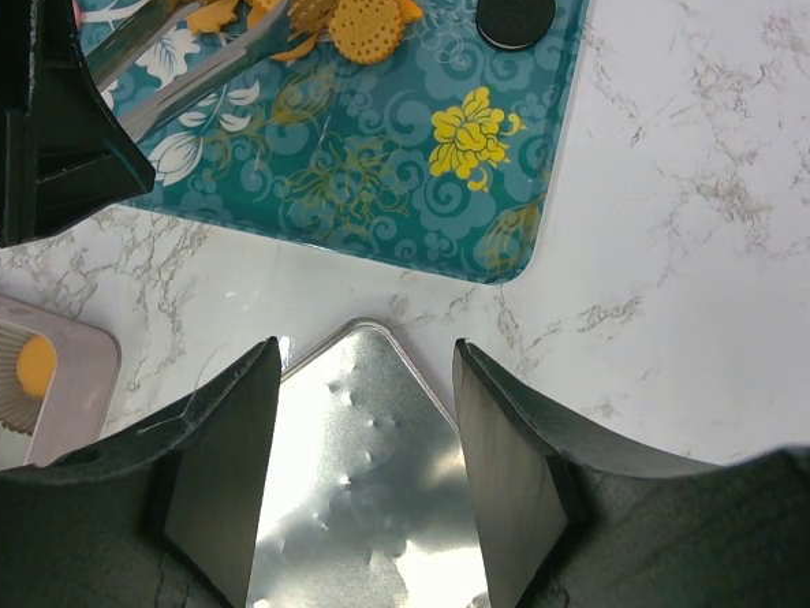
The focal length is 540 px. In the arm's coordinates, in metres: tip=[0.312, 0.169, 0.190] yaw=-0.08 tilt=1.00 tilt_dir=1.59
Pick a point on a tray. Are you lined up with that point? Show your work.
Tray: pixel (310, 150)
Going straight down, the gripper lands at: (412, 352)
Offset right in the image ≈ -0.061 m
Offset up in the image ≈ 0.128 m
Image right, in the arm's axes = (cos(yaw), sin(yaw)) = (cos(-0.08), sin(-0.08)) = (0.997, -0.080)
Image up, in the arm's axes = (-sin(yaw), cos(yaw)) = (0.080, 0.997)
Move = offset right × image right + offset up × image up = -0.061 × (0.997, -0.080) + 0.128 × (0.080, 0.997) = (-0.051, 0.132) m
Goal = tip + move = (0.312, 0.169) + (-0.051, 0.132) = (0.261, 0.301) m
Length of the move = √((-0.051)² + 0.132²) = 0.142 m
Lined up (within 0.02 m)? 0.142 ≥ 0.02, so no
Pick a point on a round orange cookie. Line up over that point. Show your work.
Round orange cookie: pixel (368, 19)
Going straight down, the gripper lands at: (412, 352)
Offset right in the image ≈ -0.021 m
Offset up in the image ≈ 0.198 m
Image right, in the arm's axes = (cos(yaw), sin(yaw)) = (cos(-0.08), sin(-0.08)) = (0.997, -0.080)
Image up, in the arm's axes = (-sin(yaw), cos(yaw)) = (0.080, 0.997)
Move = offset right × image right + offset up × image up = -0.021 × (0.997, -0.080) + 0.198 × (0.080, 0.997) = (-0.005, 0.199) m
Goal = tip + move = (0.312, 0.169) + (-0.005, 0.199) = (0.307, 0.368) m
Length of the move = √((-0.005)² + 0.199²) = 0.199 m
Lined up to begin with (within 0.02 m)? 0.199 ≥ 0.02, so no
